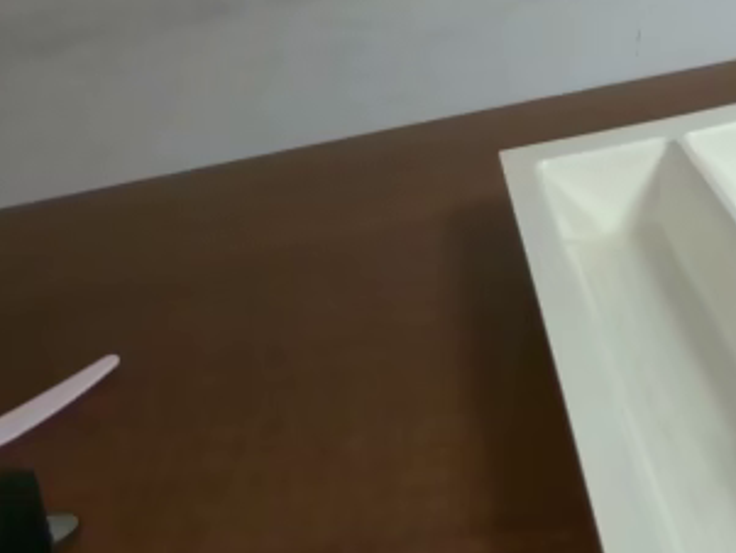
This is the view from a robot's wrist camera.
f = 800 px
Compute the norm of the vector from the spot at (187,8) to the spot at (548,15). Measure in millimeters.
Just about 264 millimeters.
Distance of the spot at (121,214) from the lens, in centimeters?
About 60.8 centimeters from the camera.
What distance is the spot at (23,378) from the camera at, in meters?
About 0.457 meters.
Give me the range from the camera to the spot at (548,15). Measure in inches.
Estimated at 22.1 inches.
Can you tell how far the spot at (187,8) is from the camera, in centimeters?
Looks like 57.7 centimeters.
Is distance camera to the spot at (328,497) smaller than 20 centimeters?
No
